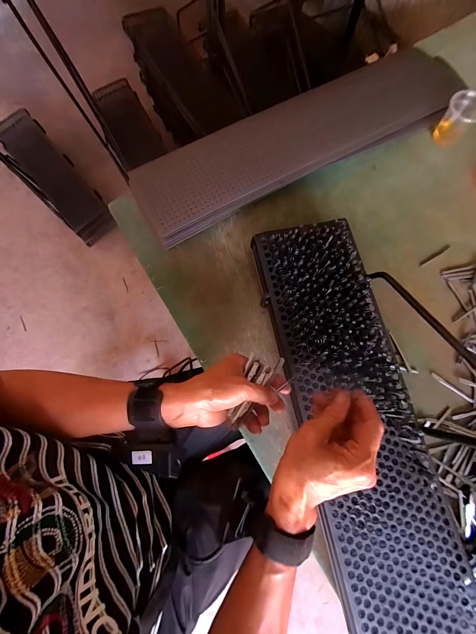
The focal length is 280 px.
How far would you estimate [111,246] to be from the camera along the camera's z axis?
1.072 m

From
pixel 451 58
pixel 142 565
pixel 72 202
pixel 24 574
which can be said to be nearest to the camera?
pixel 24 574

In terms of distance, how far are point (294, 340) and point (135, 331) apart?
791 mm

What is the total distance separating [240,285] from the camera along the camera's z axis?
0.457 meters

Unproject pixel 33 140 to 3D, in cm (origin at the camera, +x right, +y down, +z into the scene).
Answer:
(-76.8, -66.6, 102.7)

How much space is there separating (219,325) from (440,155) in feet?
1.743

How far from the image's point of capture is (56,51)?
646mm

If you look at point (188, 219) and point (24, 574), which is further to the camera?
point (188, 219)

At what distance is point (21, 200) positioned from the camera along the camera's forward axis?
1.072 meters

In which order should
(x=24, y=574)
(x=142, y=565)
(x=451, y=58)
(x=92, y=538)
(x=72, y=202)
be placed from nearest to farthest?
1. (x=24, y=574)
2. (x=92, y=538)
3. (x=142, y=565)
4. (x=451, y=58)
5. (x=72, y=202)

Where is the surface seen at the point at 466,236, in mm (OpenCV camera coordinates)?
(398, -141, 479)

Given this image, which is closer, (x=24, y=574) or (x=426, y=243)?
(x=24, y=574)

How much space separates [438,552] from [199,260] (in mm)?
484

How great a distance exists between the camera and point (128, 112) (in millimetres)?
1190

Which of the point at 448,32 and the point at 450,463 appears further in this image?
the point at 448,32

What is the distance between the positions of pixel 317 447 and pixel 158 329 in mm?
857

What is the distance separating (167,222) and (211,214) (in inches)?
2.85

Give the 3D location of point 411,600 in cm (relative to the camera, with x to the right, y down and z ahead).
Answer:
(18.7, 30.4, 30.4)

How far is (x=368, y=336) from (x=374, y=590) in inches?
10.91

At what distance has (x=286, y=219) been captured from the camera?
49.5cm

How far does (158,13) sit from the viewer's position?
34.74 inches

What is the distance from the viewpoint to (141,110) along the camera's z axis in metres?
1.178

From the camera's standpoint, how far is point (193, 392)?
28.8 centimetres
